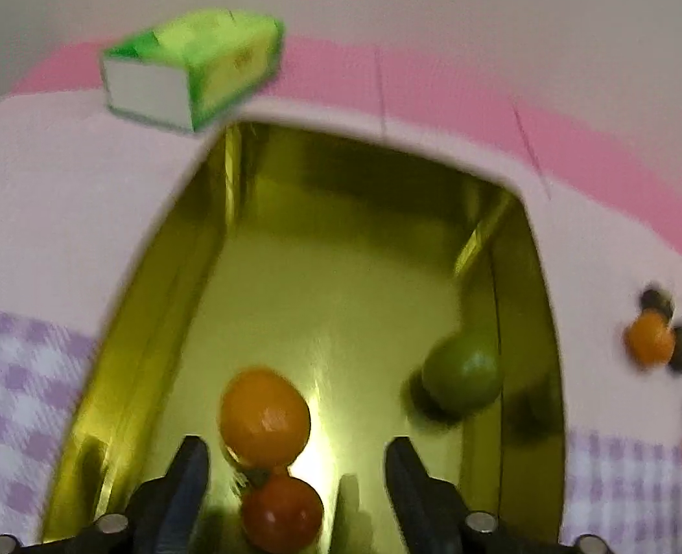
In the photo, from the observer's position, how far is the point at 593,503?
0.162m

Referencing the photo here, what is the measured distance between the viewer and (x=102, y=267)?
18.9 cm

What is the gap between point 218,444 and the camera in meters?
0.149

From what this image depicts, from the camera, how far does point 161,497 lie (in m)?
0.070

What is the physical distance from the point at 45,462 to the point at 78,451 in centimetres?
5.4

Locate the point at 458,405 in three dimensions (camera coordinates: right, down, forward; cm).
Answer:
(5.2, 5.4, 16.3)

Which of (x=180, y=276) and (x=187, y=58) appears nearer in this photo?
(x=180, y=276)

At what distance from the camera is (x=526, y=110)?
41.7 centimetres

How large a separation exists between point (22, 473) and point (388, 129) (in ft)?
1.113

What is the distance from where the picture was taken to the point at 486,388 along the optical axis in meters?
0.160

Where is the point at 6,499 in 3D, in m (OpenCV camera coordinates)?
(-0.145, 0.091, 0.108)

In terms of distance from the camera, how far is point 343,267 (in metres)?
0.217

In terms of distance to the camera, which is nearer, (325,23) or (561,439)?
(561,439)

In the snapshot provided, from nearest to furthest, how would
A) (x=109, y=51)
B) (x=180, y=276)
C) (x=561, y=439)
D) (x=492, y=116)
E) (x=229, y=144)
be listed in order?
1. (x=561, y=439)
2. (x=180, y=276)
3. (x=229, y=144)
4. (x=109, y=51)
5. (x=492, y=116)

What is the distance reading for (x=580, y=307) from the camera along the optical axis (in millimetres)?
246

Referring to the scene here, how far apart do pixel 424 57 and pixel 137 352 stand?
1.426 feet

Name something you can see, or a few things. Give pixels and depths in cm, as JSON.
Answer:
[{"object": "green fruit", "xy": [461, 373], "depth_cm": 16.0}, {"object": "green carton", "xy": [197, 69], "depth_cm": 23.6}, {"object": "red persimmon", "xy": [281, 512], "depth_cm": 11.6}, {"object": "gold tin box", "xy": [145, 305], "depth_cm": 14.9}]

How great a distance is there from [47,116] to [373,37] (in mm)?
348
